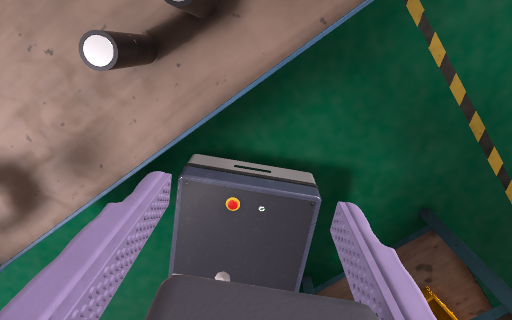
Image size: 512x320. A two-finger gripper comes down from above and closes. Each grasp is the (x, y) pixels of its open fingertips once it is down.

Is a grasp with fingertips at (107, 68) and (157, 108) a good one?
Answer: No

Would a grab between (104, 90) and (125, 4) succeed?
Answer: Yes

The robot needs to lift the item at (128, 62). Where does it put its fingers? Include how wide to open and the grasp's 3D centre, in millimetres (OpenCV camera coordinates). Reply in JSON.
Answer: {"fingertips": [[112, 14], [122, 83]], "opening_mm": 46, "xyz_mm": [-99, -78, 242]}

